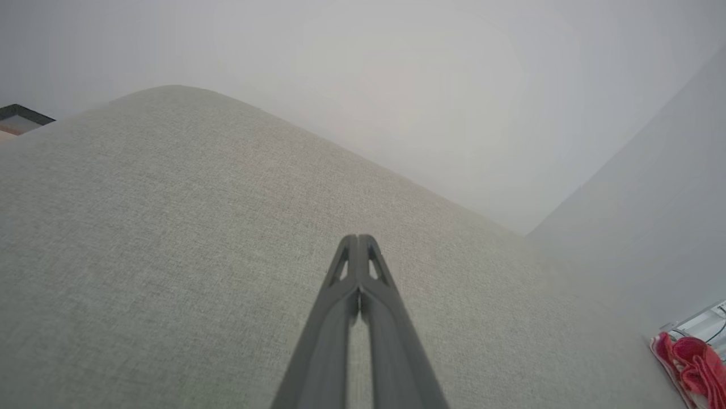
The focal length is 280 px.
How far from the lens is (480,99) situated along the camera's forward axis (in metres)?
0.613

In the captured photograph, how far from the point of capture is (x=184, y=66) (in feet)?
2.005

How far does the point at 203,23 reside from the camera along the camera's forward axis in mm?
565

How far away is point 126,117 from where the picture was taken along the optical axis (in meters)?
0.308

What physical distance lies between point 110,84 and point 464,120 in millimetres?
844

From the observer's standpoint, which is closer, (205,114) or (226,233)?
(226,233)

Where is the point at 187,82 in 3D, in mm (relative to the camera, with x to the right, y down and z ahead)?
(-401, -257, 628)

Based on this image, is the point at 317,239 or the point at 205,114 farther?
the point at 205,114

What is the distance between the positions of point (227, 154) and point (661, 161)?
96.1 centimetres

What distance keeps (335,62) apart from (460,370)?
577 mm

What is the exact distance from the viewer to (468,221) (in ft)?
1.491

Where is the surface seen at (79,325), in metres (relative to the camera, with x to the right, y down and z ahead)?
(-0.157, 0.073, 0.146)

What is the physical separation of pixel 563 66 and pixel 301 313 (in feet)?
2.251

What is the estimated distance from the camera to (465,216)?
1.535ft

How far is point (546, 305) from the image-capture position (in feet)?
1.184

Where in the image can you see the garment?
(692,364)

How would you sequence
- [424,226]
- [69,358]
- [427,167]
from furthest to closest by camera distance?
1. [427,167]
2. [424,226]
3. [69,358]

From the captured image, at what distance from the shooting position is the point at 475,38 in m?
0.550
